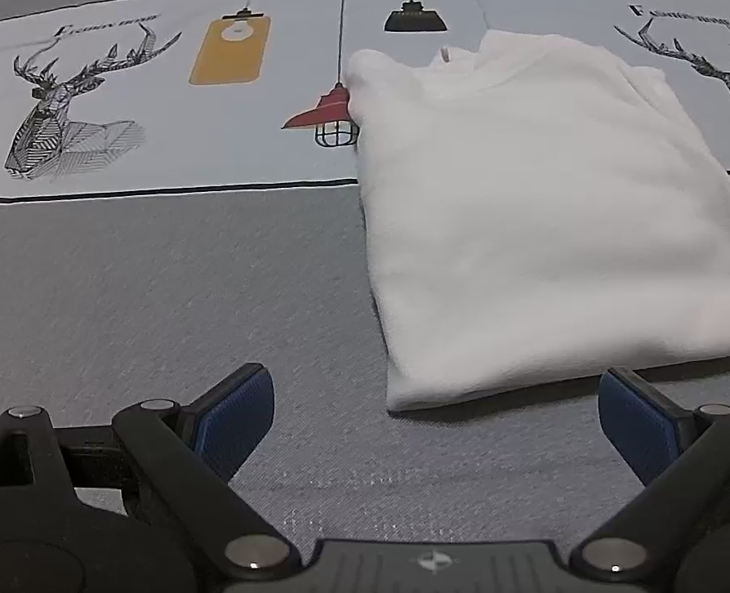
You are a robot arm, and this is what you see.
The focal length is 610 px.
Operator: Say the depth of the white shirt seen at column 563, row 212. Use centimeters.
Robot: 29.7
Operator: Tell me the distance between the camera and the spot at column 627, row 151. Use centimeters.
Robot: 31.4
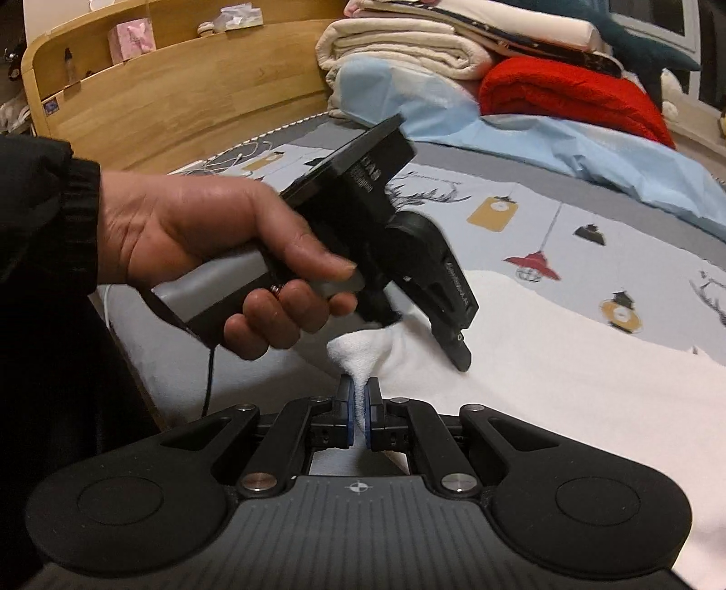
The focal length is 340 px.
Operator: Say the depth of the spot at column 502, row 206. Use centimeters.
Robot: 53.0
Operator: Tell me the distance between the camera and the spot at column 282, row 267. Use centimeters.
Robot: 18.2
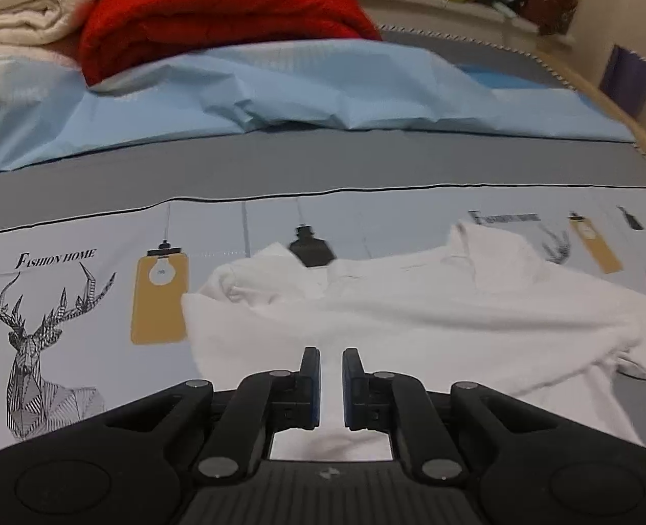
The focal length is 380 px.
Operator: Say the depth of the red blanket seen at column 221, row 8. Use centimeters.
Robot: 49.0
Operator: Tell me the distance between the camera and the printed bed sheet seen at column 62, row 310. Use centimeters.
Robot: 34.0
